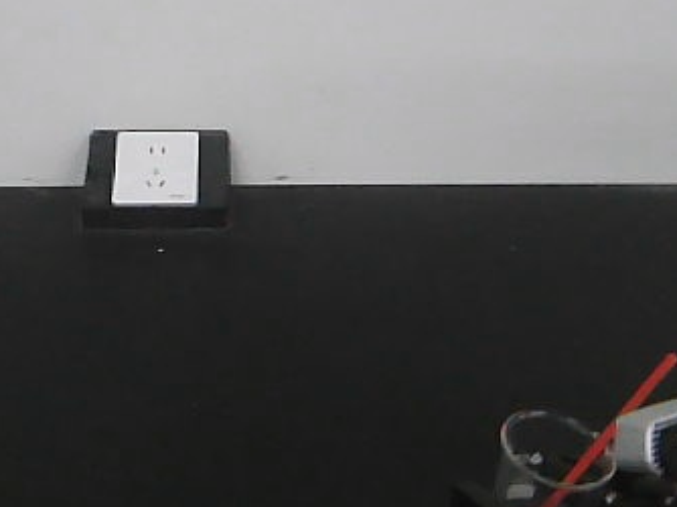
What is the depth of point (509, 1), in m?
1.01
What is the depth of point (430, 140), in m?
1.08
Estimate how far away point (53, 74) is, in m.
1.04
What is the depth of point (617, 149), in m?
1.09
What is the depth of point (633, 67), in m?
1.05
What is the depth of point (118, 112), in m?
1.06
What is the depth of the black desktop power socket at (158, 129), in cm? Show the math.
Actual span: about 14.9 cm
Endpoints: (88, 132), (228, 126)
Span in pixels = sqrt((228 - 88)^2 + (132 - 126)^2) = 140 px
Focal length: about 1000 px
Depth = focal length * actual span / span in pixels = 1000 * 14.9 / 140 = 106.4 cm
